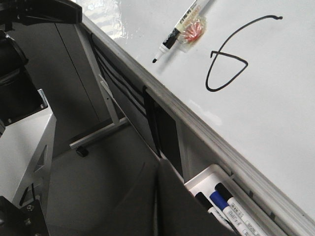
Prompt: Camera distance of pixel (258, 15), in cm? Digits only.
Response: 27.9

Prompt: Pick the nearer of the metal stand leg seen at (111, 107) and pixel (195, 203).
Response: pixel (195, 203)

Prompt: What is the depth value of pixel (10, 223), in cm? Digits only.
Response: 31.2

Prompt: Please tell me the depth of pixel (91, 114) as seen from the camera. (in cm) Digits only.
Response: 126.7

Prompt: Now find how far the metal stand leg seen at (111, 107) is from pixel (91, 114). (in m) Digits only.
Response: 0.110

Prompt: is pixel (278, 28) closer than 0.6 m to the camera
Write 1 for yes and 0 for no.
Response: 1

